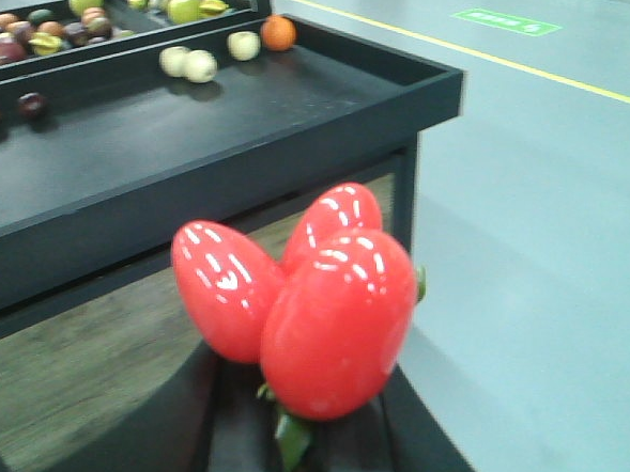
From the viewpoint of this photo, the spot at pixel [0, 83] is 124.6cm away.
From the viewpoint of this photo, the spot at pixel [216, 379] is 10.4cm away.
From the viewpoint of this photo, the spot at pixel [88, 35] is 165.0cm away.
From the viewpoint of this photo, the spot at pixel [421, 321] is 152.9cm away.
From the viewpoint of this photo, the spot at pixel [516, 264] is 171.3cm away.
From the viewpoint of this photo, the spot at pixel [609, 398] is 129.9cm away.
